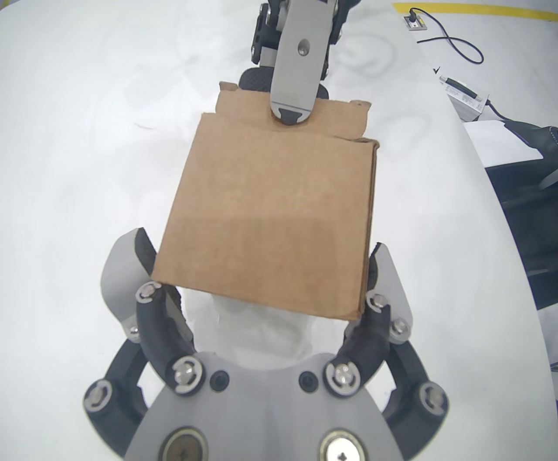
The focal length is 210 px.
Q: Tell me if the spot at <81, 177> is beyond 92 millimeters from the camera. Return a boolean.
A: true
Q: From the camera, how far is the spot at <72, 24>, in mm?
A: Depth: 232 millimeters.
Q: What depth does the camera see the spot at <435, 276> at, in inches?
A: The camera is 6.2 inches from the spot at <435, 276>.
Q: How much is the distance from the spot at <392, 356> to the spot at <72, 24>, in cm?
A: It comes to 46.9 centimeters.
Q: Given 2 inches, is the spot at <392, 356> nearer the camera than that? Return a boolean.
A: false
